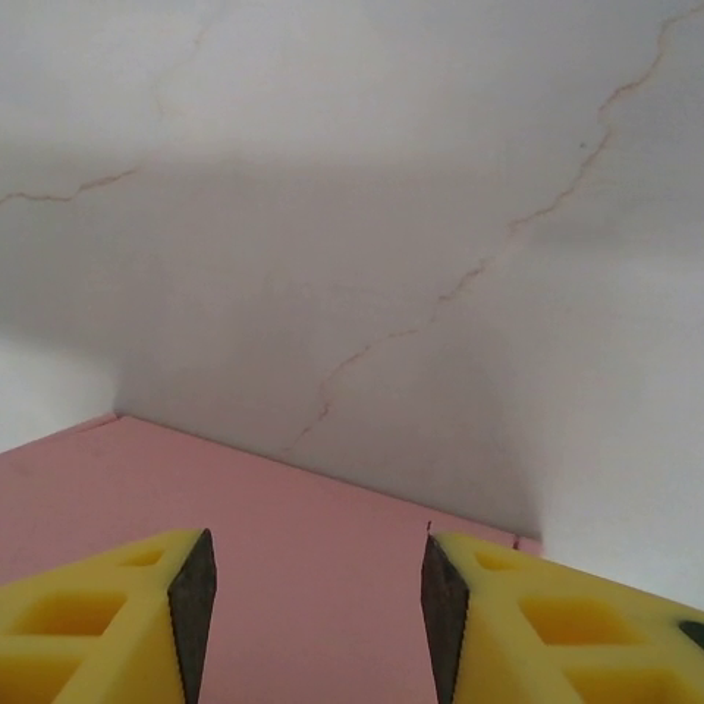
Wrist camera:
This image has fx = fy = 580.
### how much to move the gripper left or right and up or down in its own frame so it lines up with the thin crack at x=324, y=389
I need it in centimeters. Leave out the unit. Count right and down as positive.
(0.2, 2.2)

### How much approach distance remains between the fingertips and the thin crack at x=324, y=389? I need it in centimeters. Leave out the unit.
9.2

